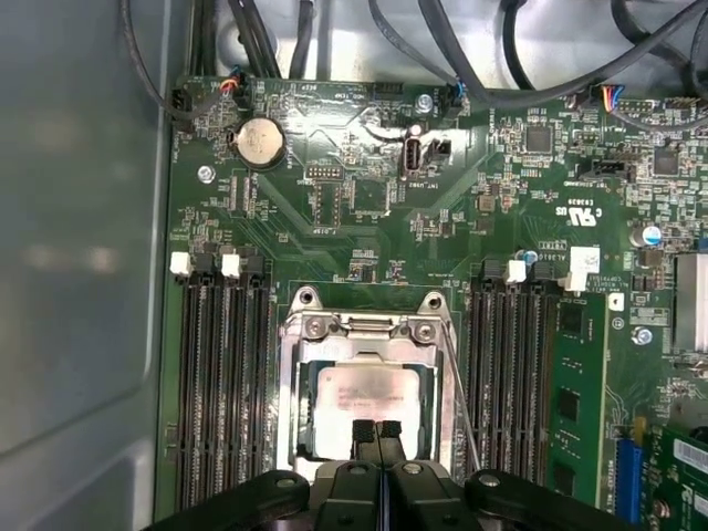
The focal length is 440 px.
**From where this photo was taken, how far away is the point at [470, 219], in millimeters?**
About 193 millimeters from the camera.

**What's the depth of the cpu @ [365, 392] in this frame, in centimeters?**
Looks like 18.3 centimeters.

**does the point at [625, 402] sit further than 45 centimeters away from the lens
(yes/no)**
no

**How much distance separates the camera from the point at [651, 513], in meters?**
The camera is 0.174 meters from the point at [651, 513].

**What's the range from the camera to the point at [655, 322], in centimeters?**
The point at [655, 322] sits about 19.3 centimeters away.

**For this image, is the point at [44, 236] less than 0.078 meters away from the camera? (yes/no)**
no

